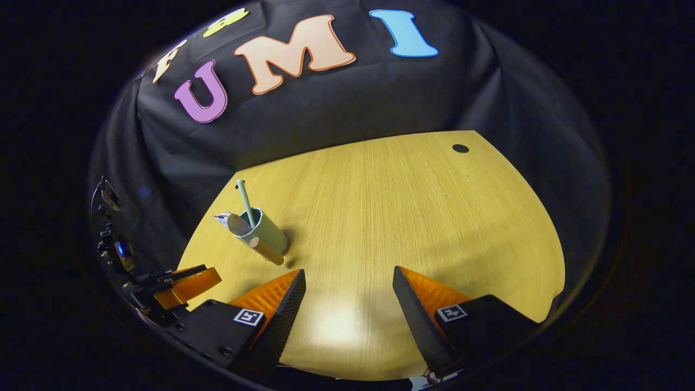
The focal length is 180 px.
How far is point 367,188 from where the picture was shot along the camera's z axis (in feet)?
1.383

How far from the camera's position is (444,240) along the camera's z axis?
10.60 inches

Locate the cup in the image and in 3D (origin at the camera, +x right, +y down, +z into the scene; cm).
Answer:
(267, 233), at (-14.7, 6.9, 28.8)

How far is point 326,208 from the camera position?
0.411 m

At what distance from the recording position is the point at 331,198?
0.430 meters

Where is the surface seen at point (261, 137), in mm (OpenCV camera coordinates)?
(-359, -299, 617)

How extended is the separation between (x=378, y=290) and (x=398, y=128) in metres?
0.582

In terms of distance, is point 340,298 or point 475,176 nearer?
point 340,298

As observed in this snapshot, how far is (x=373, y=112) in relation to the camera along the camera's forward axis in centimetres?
53.1

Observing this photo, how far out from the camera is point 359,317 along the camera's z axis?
213 mm

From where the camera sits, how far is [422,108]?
493 mm

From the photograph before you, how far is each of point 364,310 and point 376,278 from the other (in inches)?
2.58

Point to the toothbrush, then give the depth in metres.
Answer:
[245, 200], 0.281 metres

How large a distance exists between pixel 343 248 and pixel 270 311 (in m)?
0.248

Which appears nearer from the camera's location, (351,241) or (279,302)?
(279,302)

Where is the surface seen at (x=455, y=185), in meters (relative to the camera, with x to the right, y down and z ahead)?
(0.249, -0.038, 0.349)

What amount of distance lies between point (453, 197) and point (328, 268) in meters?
0.304

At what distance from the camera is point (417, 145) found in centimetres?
50.8

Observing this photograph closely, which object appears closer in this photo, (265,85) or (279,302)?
(279,302)
